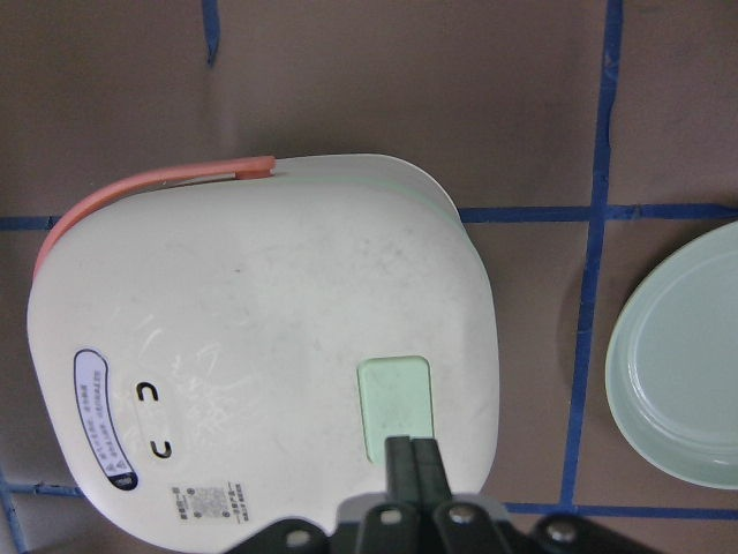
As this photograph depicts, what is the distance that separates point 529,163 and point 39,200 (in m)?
0.340

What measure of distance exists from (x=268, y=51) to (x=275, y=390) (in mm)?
231

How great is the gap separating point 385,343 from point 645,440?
28.0 cm

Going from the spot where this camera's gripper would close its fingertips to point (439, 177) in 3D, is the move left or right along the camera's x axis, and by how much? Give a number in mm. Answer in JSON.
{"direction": "right", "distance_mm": 31}

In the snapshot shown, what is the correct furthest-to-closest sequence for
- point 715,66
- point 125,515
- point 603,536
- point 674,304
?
point 674,304, point 715,66, point 125,515, point 603,536

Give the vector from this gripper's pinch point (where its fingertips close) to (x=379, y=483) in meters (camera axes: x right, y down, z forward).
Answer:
(-0.009, 0.020, 0.044)

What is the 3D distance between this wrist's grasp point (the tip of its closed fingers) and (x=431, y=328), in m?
0.049

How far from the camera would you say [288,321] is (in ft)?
0.606

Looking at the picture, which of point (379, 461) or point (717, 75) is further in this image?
point (717, 75)

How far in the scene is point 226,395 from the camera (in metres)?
0.195

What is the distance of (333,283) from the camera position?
0.592 ft

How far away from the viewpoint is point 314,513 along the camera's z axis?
0.690ft

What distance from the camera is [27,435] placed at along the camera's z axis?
0.447m

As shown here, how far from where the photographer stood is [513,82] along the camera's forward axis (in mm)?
325

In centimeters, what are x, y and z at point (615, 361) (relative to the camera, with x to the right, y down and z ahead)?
(16.0, 5.9, 35.6)

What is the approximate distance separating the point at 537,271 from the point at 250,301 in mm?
234

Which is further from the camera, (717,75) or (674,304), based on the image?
(674,304)

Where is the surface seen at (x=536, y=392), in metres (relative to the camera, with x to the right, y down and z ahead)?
(0.118, 0.088, 0.390)

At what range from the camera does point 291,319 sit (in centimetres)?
18.4

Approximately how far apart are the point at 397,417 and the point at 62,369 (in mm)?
126

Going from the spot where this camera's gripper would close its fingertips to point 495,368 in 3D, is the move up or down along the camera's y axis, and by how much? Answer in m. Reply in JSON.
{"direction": "up", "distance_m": 0.025}

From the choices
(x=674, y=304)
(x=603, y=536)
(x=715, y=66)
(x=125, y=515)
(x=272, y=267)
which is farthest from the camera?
(x=674, y=304)

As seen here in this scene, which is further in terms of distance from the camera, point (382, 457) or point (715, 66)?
point (715, 66)

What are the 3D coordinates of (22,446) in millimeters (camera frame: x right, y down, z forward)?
(-301, 147, 450)

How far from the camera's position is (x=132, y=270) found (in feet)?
0.608

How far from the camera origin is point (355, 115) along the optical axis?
0.340 meters

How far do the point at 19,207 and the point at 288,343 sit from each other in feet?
1.005
